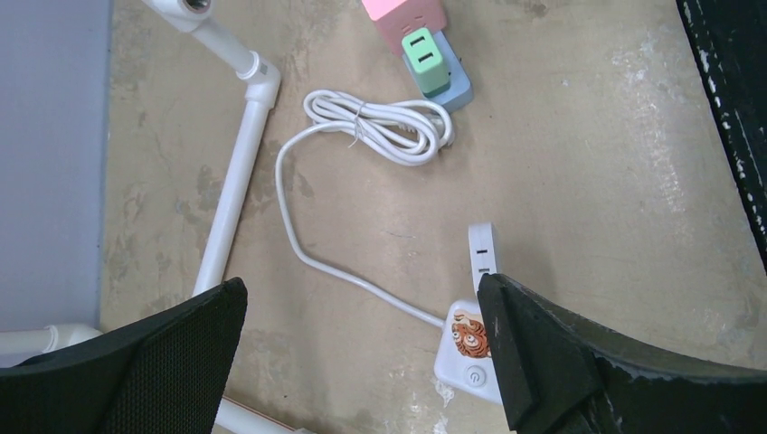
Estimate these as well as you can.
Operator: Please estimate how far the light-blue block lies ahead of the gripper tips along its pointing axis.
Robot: 23.9 centimeters.
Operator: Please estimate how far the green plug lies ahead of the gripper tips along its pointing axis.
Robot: 23.4 centimeters.
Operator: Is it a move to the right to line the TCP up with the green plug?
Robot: Yes.
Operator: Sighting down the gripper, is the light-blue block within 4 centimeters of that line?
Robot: No.
